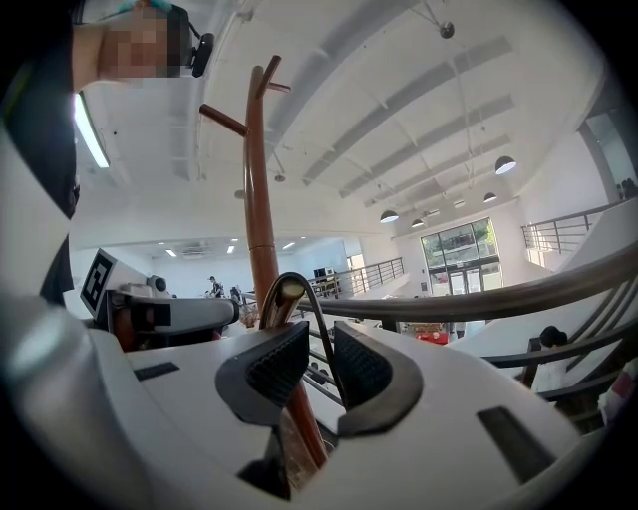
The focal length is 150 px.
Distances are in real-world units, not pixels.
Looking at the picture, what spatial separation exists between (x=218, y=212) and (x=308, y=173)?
94.32 inches

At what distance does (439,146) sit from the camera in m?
2.684

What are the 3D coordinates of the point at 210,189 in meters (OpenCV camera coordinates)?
(-2.499, -1.435, 2.845)

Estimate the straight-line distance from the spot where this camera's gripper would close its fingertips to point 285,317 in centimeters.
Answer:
2.0

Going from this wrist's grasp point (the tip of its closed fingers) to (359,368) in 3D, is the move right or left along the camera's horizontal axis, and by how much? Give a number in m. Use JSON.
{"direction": "right", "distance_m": 0.030}

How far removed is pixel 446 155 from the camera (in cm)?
292.2

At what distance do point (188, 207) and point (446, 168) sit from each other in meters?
6.703

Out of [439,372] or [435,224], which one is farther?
[435,224]

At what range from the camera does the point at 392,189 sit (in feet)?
14.807

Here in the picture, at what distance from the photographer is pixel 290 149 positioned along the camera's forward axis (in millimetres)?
2653

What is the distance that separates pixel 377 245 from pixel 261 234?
5.738 metres

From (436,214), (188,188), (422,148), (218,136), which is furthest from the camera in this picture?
(436,214)

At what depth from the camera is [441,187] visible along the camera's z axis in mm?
4190

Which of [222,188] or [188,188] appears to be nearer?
[188,188]

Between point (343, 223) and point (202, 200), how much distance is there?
4.024 m

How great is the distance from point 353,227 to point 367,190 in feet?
4.268

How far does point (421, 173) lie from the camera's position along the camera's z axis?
3770 mm

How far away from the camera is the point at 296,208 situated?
4.234m

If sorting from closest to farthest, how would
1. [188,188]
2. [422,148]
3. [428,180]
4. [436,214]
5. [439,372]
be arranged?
1. [439,372]
2. [188,188]
3. [422,148]
4. [428,180]
5. [436,214]

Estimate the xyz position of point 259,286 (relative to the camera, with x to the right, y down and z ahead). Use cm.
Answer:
(-6.6, 3.7, 15.5)

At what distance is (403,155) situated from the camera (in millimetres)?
3144

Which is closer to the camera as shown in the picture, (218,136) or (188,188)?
(218,136)

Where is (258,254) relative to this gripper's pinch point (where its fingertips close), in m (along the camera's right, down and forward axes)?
(-0.061, -0.051, 0.053)

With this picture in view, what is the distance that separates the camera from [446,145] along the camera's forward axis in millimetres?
2599

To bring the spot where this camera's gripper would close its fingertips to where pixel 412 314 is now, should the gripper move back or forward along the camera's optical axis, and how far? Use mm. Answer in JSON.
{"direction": "forward", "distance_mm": 338}

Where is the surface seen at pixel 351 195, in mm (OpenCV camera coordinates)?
(1005, -1874, 4727)

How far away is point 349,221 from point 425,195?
2.987 m
